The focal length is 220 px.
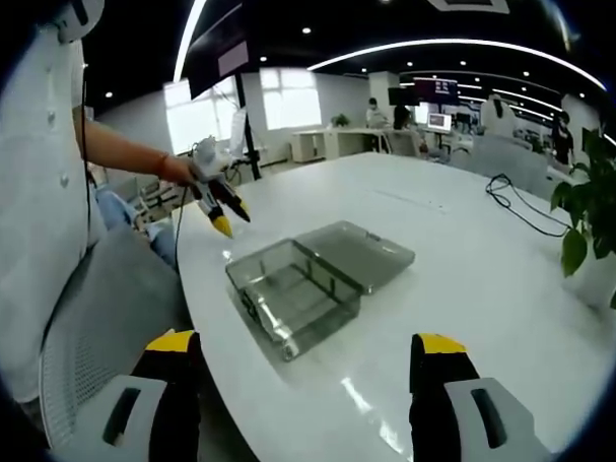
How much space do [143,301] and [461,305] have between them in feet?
1.464

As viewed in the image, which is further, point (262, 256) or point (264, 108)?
point (264, 108)

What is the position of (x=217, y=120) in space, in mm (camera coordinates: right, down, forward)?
(-2066, -2579, 4184)

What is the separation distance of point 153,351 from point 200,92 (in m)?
1.285

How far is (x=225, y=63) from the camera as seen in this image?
0.700 meters

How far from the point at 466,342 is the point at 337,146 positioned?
13.395ft

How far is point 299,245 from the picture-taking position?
33.0 cm

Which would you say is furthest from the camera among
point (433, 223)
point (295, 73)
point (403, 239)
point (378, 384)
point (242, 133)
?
point (295, 73)

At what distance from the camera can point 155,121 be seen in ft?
11.344

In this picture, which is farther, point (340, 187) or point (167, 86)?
point (167, 86)

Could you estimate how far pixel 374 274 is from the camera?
272 millimetres

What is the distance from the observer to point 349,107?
18.584 ft

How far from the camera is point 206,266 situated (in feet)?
1.252

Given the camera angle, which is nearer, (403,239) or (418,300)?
(418,300)

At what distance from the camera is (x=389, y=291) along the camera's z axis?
10.86 inches

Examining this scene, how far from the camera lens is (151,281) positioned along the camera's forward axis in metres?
0.276

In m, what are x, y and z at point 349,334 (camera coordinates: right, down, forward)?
(0.049, 0.120, 0.226)

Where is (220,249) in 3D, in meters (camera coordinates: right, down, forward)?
(-0.187, 0.038, 0.434)

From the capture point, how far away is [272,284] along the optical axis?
317mm

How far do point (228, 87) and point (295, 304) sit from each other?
5.426 m

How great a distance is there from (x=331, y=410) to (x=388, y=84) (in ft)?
20.270

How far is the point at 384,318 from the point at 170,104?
5.457 meters

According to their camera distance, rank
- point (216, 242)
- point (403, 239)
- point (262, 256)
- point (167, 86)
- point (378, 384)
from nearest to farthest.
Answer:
point (378, 384)
point (262, 256)
point (403, 239)
point (216, 242)
point (167, 86)
